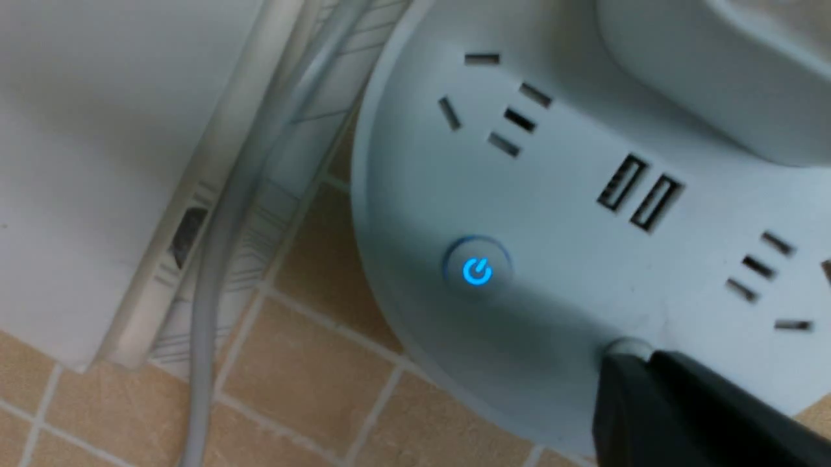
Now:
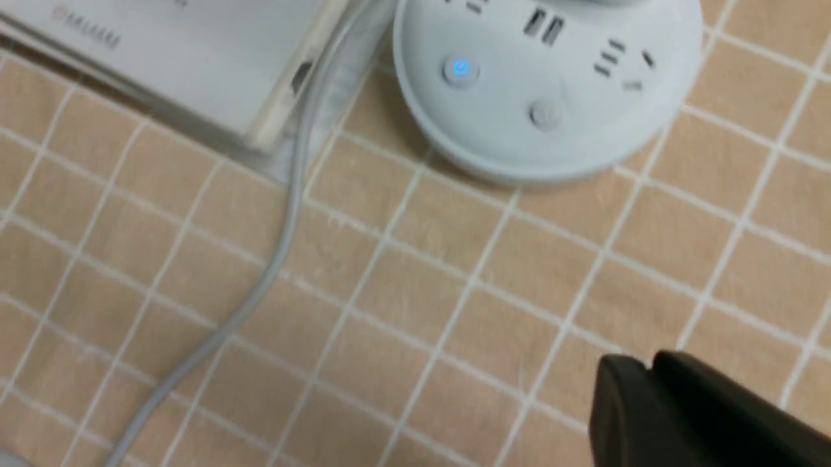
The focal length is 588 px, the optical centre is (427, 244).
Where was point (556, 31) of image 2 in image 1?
[663, 202]
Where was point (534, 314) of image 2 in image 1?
out of view
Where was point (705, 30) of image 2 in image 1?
out of view
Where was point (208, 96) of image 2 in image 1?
[16, 291]
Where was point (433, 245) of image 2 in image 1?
out of view
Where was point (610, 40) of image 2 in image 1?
[766, 234]
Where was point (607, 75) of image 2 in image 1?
[752, 298]
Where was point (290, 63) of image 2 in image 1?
[162, 228]
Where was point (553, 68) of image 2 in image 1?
[651, 276]
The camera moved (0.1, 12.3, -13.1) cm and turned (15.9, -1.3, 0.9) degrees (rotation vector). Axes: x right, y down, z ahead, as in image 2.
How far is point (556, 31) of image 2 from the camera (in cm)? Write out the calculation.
Same point in image 1: (663, 202)
Lens distortion: small
With the camera's turn undone = (663, 202) rotated by (-15.9, 1.3, -0.9) degrees = (684, 363)
Disparity in y = 363 - 31 = 332 px
Pixels from centre = 363 - 244 = 119 px
Depth = (focal length * move down - pixels from centre * move ahead) / disparity = (588 * 12.3 - 119 * (-13.1)) / 332 = (7232.4 - (-1558.9)) / 332 = 8791.3 / 332 = 26.5 cm
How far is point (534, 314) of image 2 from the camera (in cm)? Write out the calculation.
Same point in image 1: out of view, so can't triangulate
Estimated depth ≈ 27.9 cm
